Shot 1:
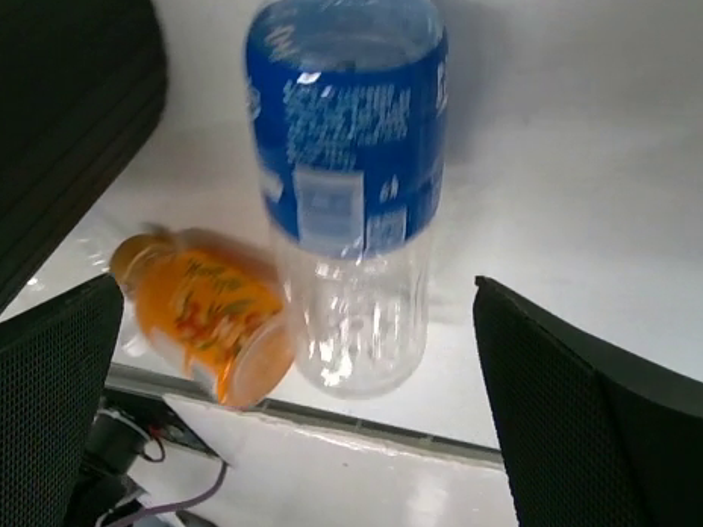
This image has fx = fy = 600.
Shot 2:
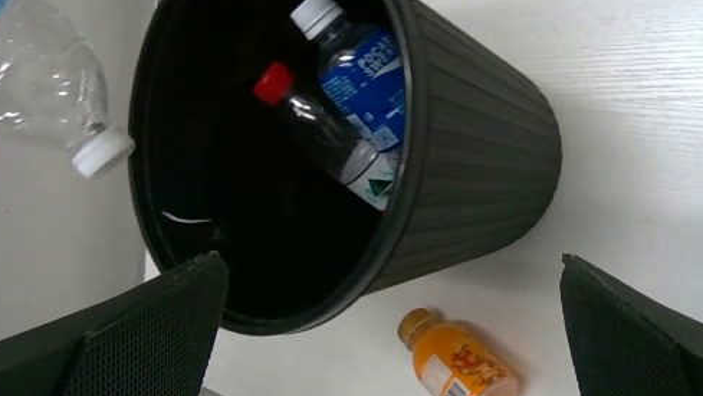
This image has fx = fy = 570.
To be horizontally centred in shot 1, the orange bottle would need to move right.
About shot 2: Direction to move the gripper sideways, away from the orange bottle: left.
